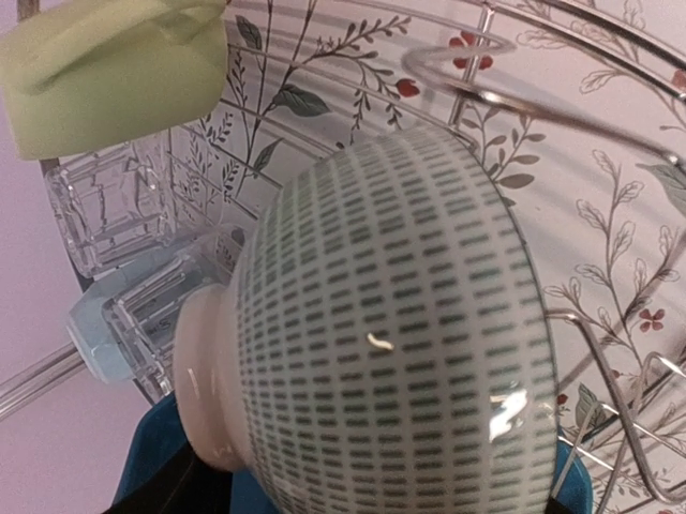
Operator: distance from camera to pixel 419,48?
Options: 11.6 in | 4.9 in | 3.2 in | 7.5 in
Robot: 4.9 in
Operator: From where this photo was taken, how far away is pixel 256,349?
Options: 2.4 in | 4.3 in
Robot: 2.4 in
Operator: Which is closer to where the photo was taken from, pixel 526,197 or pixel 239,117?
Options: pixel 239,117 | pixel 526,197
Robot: pixel 526,197
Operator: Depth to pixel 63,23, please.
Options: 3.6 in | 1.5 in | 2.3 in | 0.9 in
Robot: 3.6 in
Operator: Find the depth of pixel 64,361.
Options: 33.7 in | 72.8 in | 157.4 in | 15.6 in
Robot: 15.6 in
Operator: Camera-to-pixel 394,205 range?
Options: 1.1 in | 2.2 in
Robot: 2.2 in
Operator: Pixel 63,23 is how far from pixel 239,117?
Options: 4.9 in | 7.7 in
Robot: 4.9 in
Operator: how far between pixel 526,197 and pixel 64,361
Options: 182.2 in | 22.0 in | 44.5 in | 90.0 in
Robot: 22.0 in
